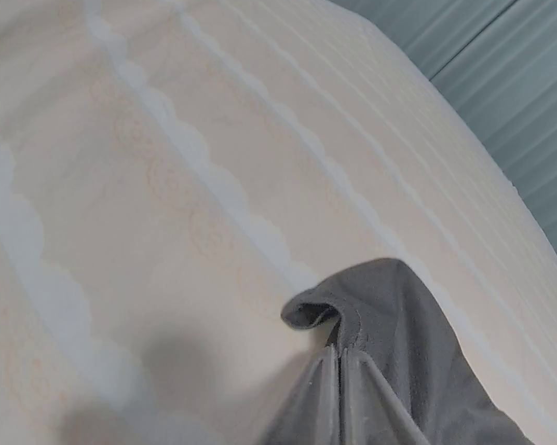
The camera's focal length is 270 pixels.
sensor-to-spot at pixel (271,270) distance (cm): 10.9
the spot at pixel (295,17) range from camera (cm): 32.2
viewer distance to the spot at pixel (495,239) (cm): 28.6
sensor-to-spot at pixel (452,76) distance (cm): 98.1
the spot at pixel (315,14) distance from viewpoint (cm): 40.3
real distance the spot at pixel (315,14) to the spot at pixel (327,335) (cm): 51.6
